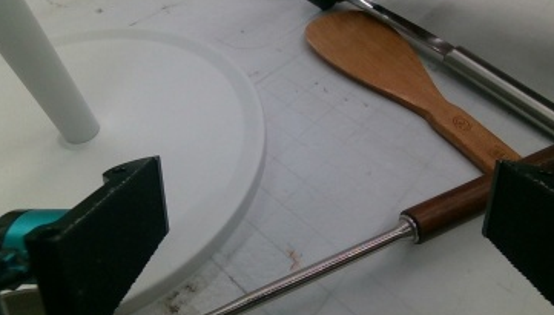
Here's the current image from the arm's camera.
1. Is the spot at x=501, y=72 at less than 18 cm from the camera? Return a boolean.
False
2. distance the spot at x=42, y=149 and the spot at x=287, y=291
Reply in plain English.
approx 15.2 cm
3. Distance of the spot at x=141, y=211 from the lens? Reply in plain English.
I'd estimate 8.3 cm.
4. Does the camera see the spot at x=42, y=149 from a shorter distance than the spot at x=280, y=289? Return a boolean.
False
